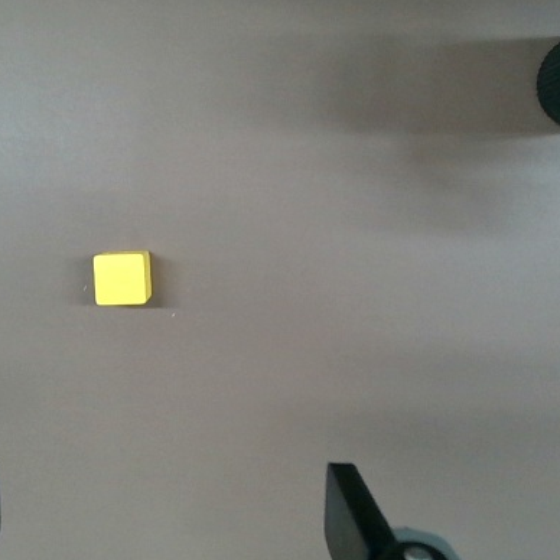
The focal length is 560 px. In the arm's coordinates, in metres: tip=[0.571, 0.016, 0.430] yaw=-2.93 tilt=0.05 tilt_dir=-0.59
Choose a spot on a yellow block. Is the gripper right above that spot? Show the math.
Yellow block: at (121, 272)
Where the gripper would land: (205, 297)
Offset right in the picture ~ -0.080 m
Offset up in the picture ~ 0.033 m
Picture right, in the arm's axes = (cos(yaw), sin(yaw)) = (cos(-2.93), sin(-2.93)) = (-0.978, -0.210)
Picture up, in the arm's axes = (-sin(yaw), cos(yaw)) = (0.210, -0.978)
Move = offset right * picture right + offset up * picture up = -0.080 * (-0.978, -0.210) + 0.033 * (0.210, -0.978) = (0.085, -0.015) m
New position = tip + move = (0.571, 0.016) + (0.085, -0.015) = (0.656, 0.001) m
Distance to move = sqrt(0.085**2 + (-0.015)**2) = 0.086 m
Lined up (within 0.02 m)? 0.086 >= 0.02, so no
